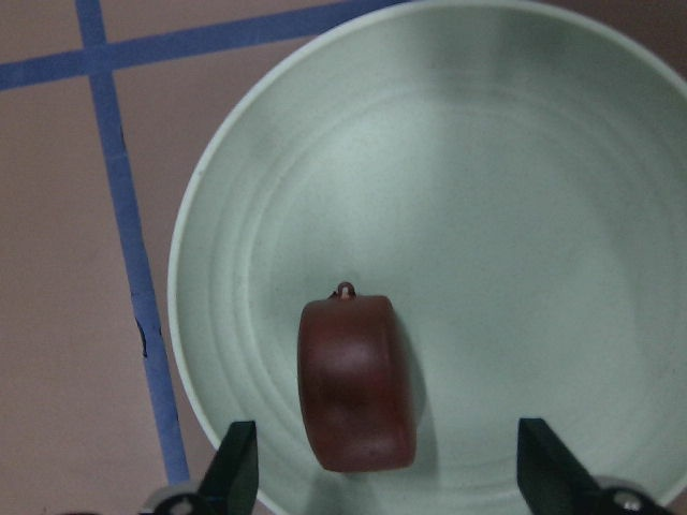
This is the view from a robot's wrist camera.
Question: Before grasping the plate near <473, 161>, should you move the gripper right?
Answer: Yes.

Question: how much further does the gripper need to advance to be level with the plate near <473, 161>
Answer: 30 mm.

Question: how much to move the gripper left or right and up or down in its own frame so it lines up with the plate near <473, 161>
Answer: Right: 34 mm / up: 91 mm.

